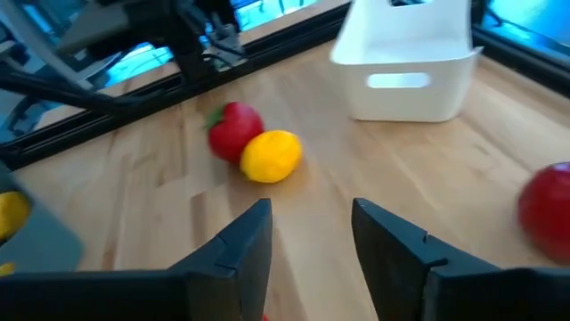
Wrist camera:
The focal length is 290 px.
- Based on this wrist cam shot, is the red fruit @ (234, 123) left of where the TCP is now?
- yes
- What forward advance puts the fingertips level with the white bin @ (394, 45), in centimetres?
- 36.2 cm
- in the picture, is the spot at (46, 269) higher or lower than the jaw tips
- lower
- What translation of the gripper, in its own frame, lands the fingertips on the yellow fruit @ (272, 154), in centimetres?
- left by 2.9 cm, down by 4.1 cm, forward by 17.9 cm
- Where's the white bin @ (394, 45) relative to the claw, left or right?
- right
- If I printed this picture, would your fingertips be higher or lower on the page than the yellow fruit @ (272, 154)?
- lower
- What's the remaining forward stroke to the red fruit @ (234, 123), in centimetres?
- 21.0 cm
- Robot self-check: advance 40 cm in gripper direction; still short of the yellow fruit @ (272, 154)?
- no
